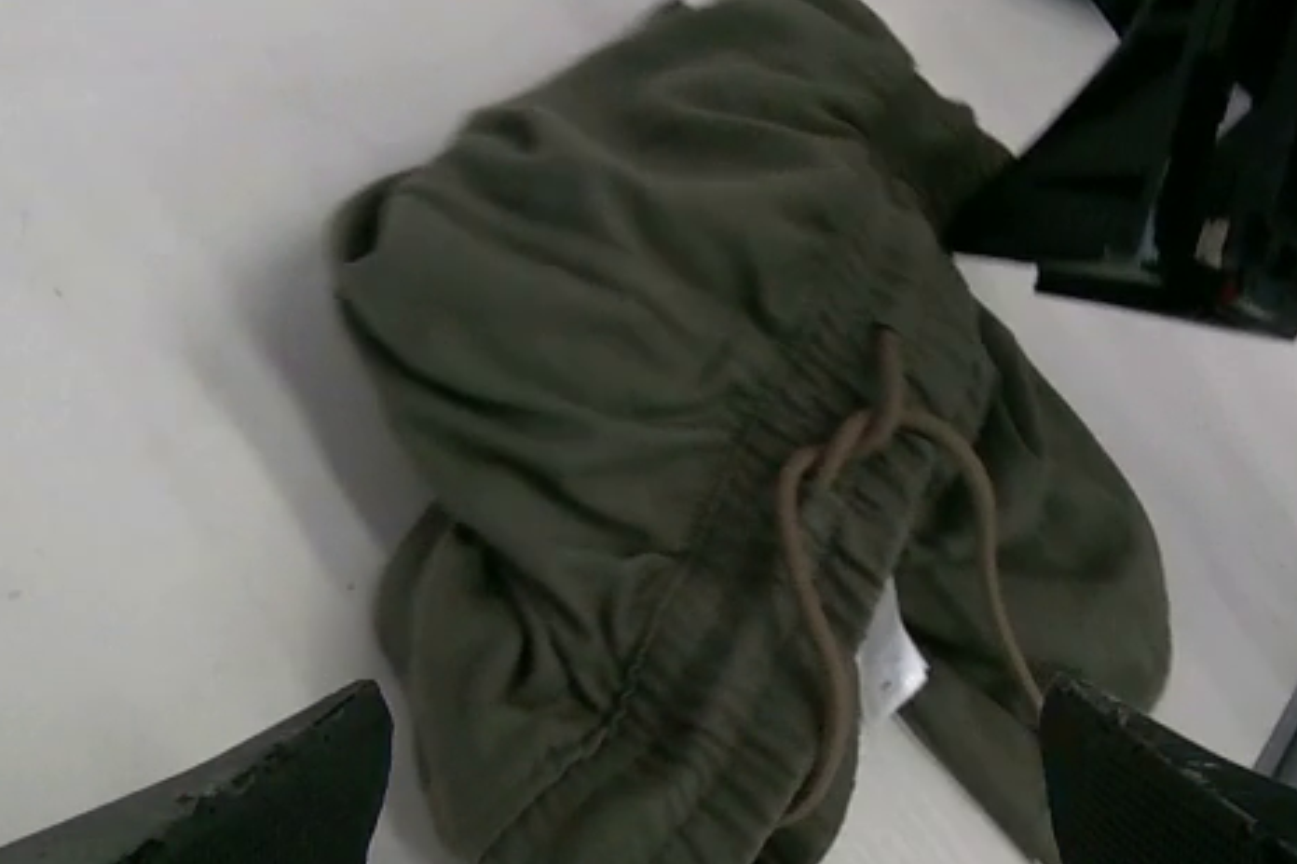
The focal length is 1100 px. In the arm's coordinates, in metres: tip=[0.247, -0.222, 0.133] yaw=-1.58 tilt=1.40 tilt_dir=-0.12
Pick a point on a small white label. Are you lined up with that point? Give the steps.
Small white label: at (895, 666)
Going straight down, the gripper lands at: (446, 859)
Error right in the picture ~ 0.117 m
Error up in the picture ~ 0.065 m
Picture right, in the arm's axes = (cos(yaw), sin(yaw)) = (cos(-1.58), sin(-1.58)) = (-0.009, -1.000)
Picture up, in the arm's axes = (-sin(yaw), cos(yaw)) = (1.000, -0.009)
Move = error right * picture right + error up * picture up = 0.117 * (-0.009, -1.000) + 0.065 * (1.000, -0.009) = (0.064, -0.118) m
New position = tip + move = (0.247, -0.222) + (0.064, -0.118) = (0.311, -0.340) m
Distance to move = sqrt(0.064**2 + (-0.118)**2) = 0.134 m
Lined up (within 0.02 m)? 0.134 >= 0.02, so no
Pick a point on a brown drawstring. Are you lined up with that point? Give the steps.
Brown drawstring: at (831, 664)
Going straight down, the gripper lands at: (446, 859)
Error right in the picture ~ 0.066 m
Error up in the picture ~ 0.041 m
Picture right, in the arm's axes = (cos(yaw), sin(yaw)) = (cos(-1.58), sin(-1.58)) = (-0.009, -1.000)
Picture up, in the arm's axes = (-sin(yaw), cos(yaw)) = (1.000, -0.009)
Move = error right * picture right + error up * picture up = 0.066 * (-0.009, -1.000) + 0.041 * (1.000, -0.009) = (0.040, -0.066) m
New position = tip + move = (0.247, -0.222) + (0.040, -0.066) = (0.287, -0.288) m
Distance to move = sqrt(0.040**2 + (-0.066)**2) = 0.077 m
Lined up (within 0.02 m)? 0.077 >= 0.02, so no
